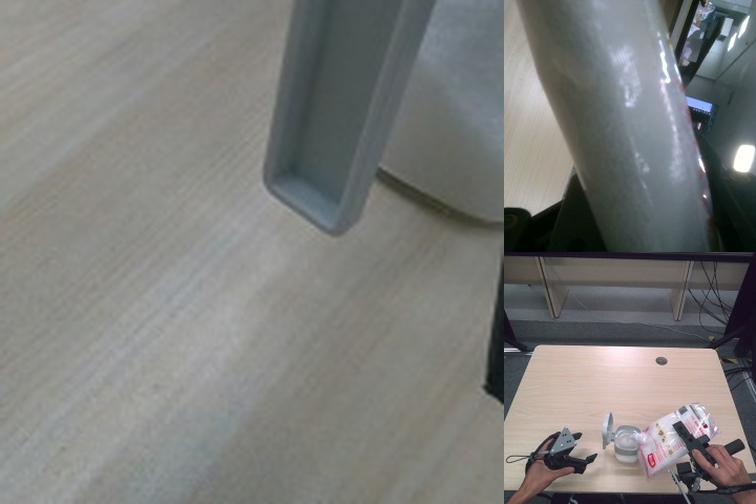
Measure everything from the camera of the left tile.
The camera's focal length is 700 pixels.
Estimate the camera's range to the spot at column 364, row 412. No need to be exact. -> 0.15 meters
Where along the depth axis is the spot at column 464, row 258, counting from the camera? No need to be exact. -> 0.17 meters
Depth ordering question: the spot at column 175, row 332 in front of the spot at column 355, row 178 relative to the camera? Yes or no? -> no
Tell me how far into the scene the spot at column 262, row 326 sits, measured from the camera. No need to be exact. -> 0.16 meters
